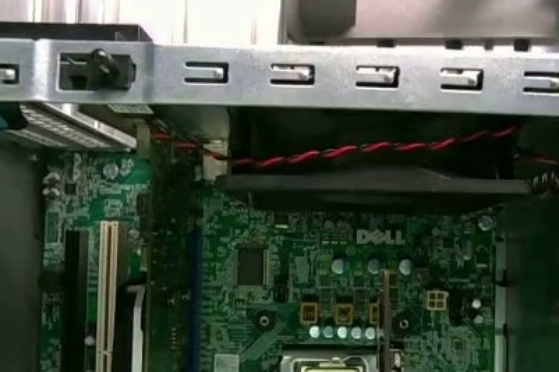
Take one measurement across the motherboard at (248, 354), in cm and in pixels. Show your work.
Physical size ~ 24.2 cm
Opposite edges: (40, 353), (492, 356)
Size in pixels = sqrt((492 - 40)**2 + (356 - 353)**2) = 452 px
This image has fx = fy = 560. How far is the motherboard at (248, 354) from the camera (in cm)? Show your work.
Depth = focal length * physical size / size in pixels = 560 * 24.2 / 452 = 30.0 cm
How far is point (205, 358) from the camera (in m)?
0.295
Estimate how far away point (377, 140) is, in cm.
15.6
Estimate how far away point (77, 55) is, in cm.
14.0
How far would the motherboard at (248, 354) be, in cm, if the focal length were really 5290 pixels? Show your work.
Depth = focal length * physical size / size in pixels = 5290 * 24.2 / 452 = 283.2 cm
